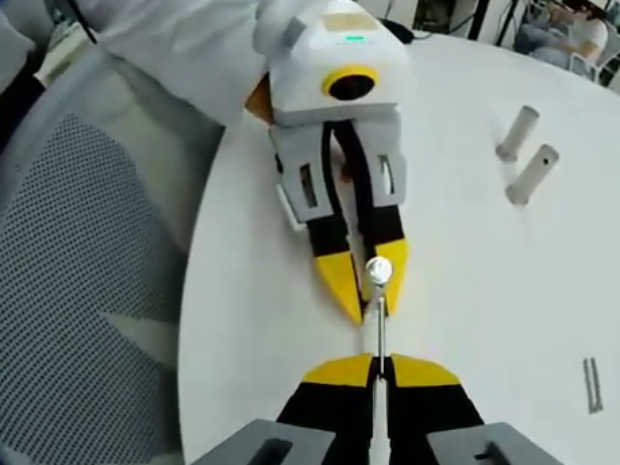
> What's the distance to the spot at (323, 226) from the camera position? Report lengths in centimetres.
~16.3 centimetres
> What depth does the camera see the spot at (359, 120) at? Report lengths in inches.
~6.6 inches
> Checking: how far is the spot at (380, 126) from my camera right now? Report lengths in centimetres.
~16.7 centimetres
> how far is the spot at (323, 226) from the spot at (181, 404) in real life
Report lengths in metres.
~0.158 metres
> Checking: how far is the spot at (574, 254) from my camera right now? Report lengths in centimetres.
~18.0 centimetres
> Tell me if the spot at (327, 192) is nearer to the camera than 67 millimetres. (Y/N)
N
